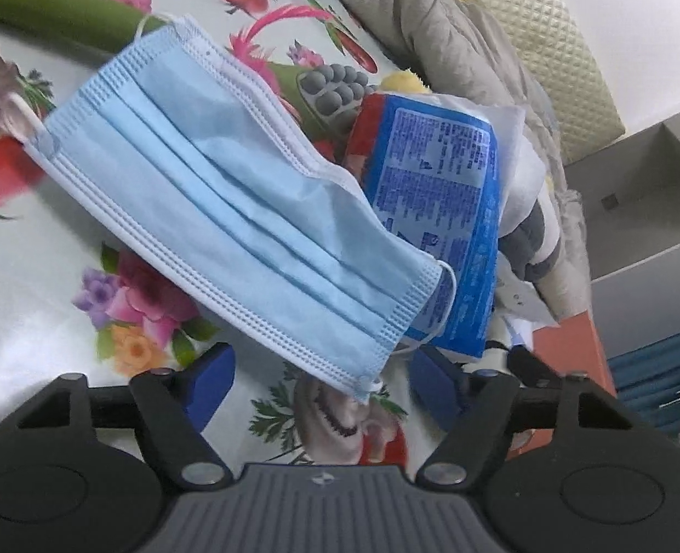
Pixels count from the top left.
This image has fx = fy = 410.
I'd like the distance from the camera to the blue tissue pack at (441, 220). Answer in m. about 0.236 metres
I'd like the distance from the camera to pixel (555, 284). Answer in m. about 0.711 metres
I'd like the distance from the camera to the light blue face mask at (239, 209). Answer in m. about 0.167 metres
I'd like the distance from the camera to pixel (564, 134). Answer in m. about 1.736 metres
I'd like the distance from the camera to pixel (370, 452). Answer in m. about 0.228 metres
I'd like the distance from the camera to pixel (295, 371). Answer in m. about 0.207 metres
